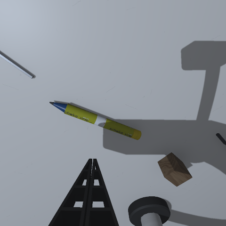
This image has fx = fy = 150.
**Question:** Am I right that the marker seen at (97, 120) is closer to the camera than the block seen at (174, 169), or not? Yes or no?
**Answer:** Yes.

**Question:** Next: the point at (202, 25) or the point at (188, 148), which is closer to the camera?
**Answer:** point at (202, 25)

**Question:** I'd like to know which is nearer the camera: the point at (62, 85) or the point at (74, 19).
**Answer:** point at (74, 19)

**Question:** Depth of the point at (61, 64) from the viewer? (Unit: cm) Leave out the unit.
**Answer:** 18.2

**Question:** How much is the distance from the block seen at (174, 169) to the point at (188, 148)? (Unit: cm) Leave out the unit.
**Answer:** 5.1

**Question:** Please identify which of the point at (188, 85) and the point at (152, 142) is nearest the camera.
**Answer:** point at (188, 85)

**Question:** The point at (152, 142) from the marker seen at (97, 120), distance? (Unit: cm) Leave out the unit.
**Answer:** 10.4

